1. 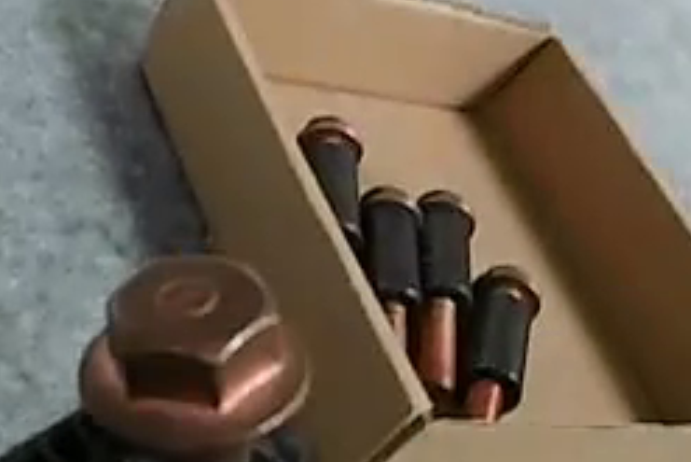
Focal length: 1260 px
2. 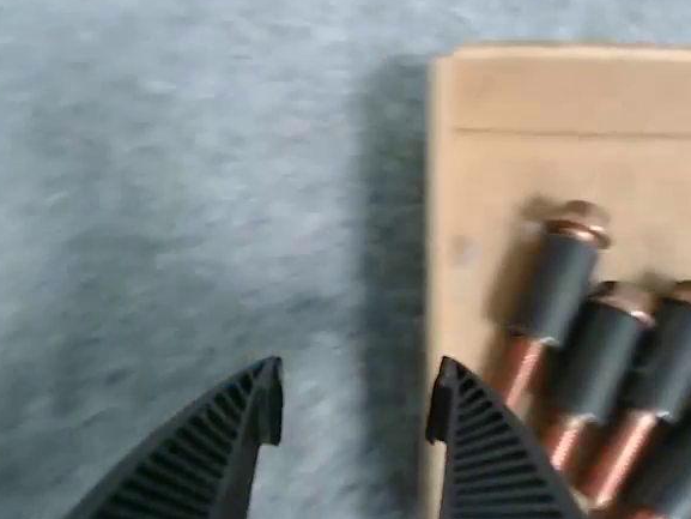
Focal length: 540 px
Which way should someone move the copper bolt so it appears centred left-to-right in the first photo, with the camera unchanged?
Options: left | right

right

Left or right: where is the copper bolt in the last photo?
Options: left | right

right

